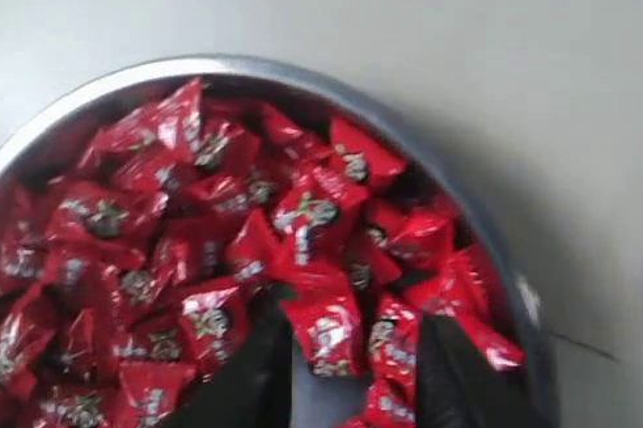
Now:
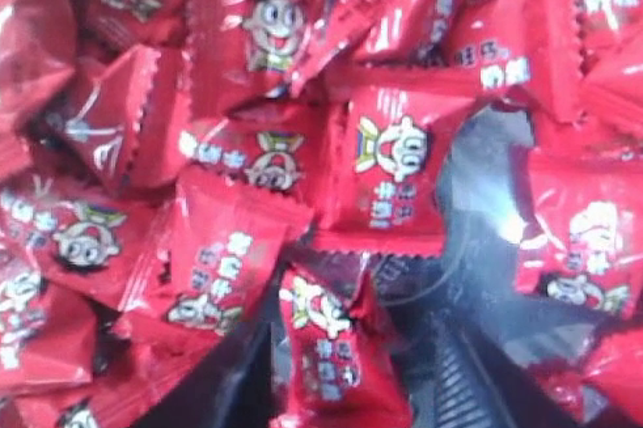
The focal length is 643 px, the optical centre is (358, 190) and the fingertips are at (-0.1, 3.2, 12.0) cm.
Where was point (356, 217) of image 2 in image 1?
[211, 362]
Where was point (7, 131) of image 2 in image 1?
[25, 369]
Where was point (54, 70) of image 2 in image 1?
[46, 333]
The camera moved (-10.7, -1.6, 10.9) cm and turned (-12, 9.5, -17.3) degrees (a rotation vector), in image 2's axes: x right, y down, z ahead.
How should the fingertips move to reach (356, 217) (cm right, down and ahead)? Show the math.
In image 1: (211, 362)
Lens distortion: small
Without the rotation = (211, 362) rotated by (12, -9.5, 17.3) degrees = (74, 162)
Parallax in x = 74 - 356 = -282 px
Pixels from centre = 74 - 358 = -284 px
Depth = (focal length × move right - pixels from centre × move ahead) / parallax = (643 × (-10.7) - (-284) × 10.9) / (-282) = (-6880.1 - (-3095.6)) / (-282) = -3784.5 / (-282) = 13.4 cm
Right of the camera = (x - centre x) × depth / focal length = (356 - 358) × 13.4 / 643 = 0.0 cm
Down from the camera = (y - centre y) × depth / focal length = (217 - 190) × 13.4 / 643 = 0.6 cm
Offset = (right, down, depth) - fingertips = (0.0, 0.6, 13.4) - (-0.1, 3.2, 12.0) = (0.1, -2.6, 1.4) cm
Between the fingers? no
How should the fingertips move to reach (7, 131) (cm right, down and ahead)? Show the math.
In image 1: (25, 369)
Lens distortion: small
Without the rotation = (25, 369) rotated by (12, -9.5, 17.3) degrees = (-137, 111)
Parallax in x = -137 - 7 = -144 px
Pixels from centre = -137 - 358 = -495 px
Depth = (focal length × move right - pixels from centre × move ahead) / parallax = (643 × (-10.7) - (-495) × 10.9) / (-144) = (-6880.1 - (-5395.5)) / (-144) = -1484.6 / (-144) = 10.3 cm
Right of the camera = (x - centre x) × depth / focal length = (7 - 358) × 10.3 / 643 = -5.6 cm
Down from the camera = (y - centre y) × depth / focal length = (131 - 190) × 10.3 / 643 = -0.9 cm
Offset = (right, down, depth) - fingertips = (-5.6, -0.9, 10.3) - (-0.1, 3.2, 12.0) = (-5.5, -4.1, -1.7) cm
Between the fingers? no
